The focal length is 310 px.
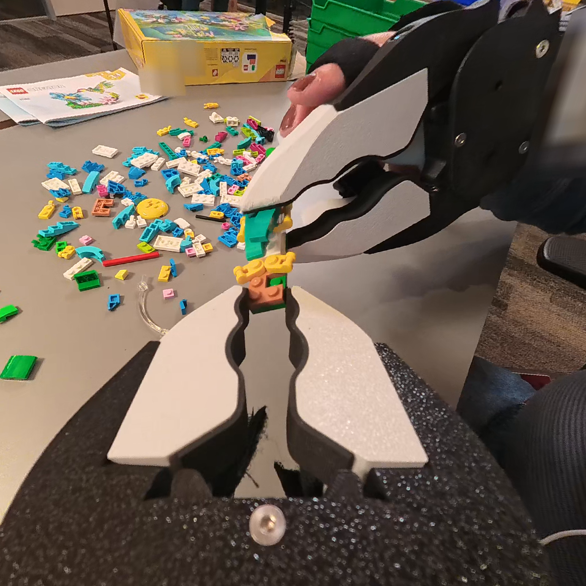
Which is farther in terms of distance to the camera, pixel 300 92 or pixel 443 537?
pixel 300 92

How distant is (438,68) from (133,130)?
411 mm

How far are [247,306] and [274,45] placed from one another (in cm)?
62.3

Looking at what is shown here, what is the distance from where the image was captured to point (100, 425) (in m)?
0.06

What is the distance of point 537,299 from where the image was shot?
58.03 inches

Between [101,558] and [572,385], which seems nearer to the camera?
[101,558]

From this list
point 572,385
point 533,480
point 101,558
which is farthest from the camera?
point 572,385

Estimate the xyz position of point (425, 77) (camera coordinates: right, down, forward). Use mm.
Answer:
(52, -87, 137)

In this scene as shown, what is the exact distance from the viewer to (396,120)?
141 millimetres

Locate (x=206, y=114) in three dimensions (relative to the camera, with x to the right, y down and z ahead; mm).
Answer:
(-137, -271, 477)

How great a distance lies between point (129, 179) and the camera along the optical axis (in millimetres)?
340

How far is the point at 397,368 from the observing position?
88 millimetres

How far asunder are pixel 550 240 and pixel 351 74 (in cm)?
41.6

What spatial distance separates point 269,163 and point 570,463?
0.28 m

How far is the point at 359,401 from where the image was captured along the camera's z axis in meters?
0.08

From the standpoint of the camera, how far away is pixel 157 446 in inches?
2.38

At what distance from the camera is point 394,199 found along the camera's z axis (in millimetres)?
162

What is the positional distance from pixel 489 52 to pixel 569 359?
1.54m

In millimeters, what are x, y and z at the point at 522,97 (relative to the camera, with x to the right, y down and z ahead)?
(101, -87, 155)

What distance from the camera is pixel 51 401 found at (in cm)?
17.7

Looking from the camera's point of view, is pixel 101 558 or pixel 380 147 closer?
pixel 101 558

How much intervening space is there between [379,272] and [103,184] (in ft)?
1.01

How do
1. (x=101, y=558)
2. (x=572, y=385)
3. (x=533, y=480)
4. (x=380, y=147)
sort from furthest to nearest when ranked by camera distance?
(x=572, y=385) → (x=533, y=480) → (x=380, y=147) → (x=101, y=558)
